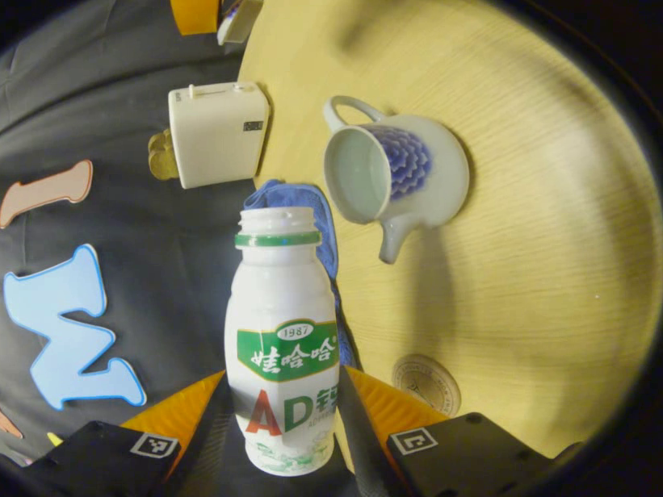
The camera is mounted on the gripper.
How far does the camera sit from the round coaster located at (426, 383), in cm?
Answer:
21.8 cm or so.
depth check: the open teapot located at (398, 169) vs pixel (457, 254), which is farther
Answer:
My answer is pixel (457, 254).
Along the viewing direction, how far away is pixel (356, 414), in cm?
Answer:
The depth is 9.0 cm.
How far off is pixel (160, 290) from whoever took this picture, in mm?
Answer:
That's 428 mm.
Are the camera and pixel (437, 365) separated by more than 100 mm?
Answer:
Yes
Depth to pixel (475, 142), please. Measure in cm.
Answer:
About 13.8 cm from the camera.
